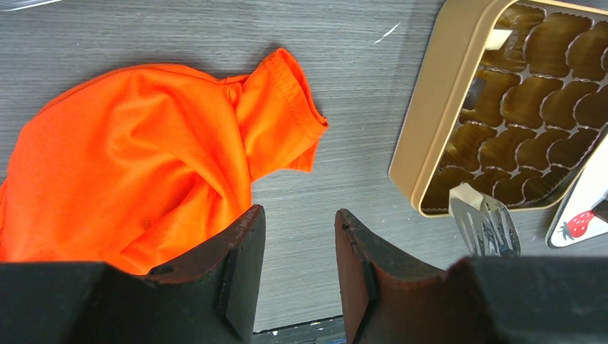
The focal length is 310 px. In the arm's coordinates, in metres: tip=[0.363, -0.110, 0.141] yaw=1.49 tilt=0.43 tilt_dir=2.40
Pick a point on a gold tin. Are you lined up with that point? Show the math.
Gold tin: pixel (430, 107)
Where the gripper would land: (262, 129)
Gap right in the picture ≈ 0.135 m
Gap up in the picture ≈ 0.010 m
Picture right, in the arm's axes = (cos(yaw), sin(yaw)) = (cos(1.49), sin(1.49)) = (0.081, 0.997)
Picture up, in the arm's axes = (-sin(yaw), cos(yaw)) = (-0.997, 0.081)
Move = gap right × picture right + gap up × picture up = 0.135 × (0.081, 0.997) + 0.010 × (-0.997, 0.081) = (0.001, 0.135) m
Target = tip + move = (0.363, -0.110) + (0.001, 0.135) = (0.364, 0.025) m
Length of the move = √(0.001² + 0.135²) = 0.135 m
Lined up (within 0.02 m)? 0.135 ≥ 0.02, so no
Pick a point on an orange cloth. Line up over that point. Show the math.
Orange cloth: pixel (143, 158)
Where the gripper would land: (262, 129)
Gap right in the picture ≈ -0.088 m
Gap up in the picture ≈ -0.013 m
Picture right, in the arm's axes = (cos(yaw), sin(yaw)) = (cos(1.49), sin(1.49)) = (0.081, 0.997)
Picture up, in the arm's axes = (-sin(yaw), cos(yaw)) = (-0.997, 0.081)
Move = gap right × picture right + gap up × picture up = -0.088 × (0.081, 0.997) + (-0.013) × (-0.997, 0.081) = (0.006, -0.089) m
Target = tip + move = (0.363, -0.110) + (0.006, -0.089) = (0.369, -0.199) m
Length of the move = √(0.006² + (-0.089)²) = 0.089 m
Lined up to begin with (within 0.02 m)? 0.089 ≥ 0.02, so no
